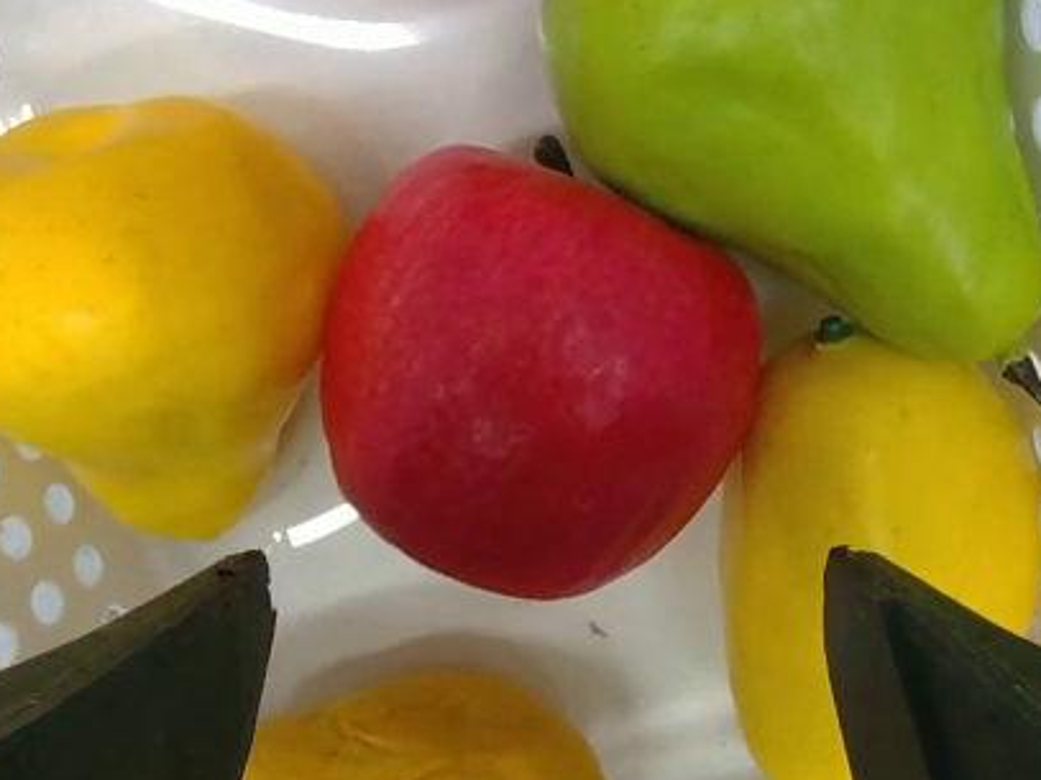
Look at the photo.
Operator: Quick check: the red fruit at pixel <540, 359> wider than 100 mm?
Robot: no
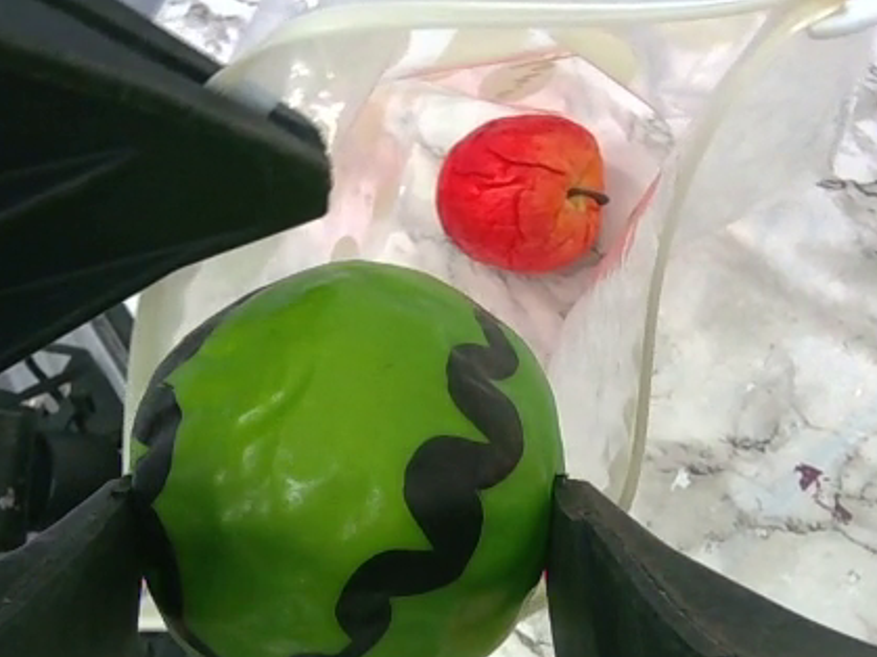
Operator: Quick check: the red toy fruit at pixel <522, 199> wider than 100 mm?
Robot: no
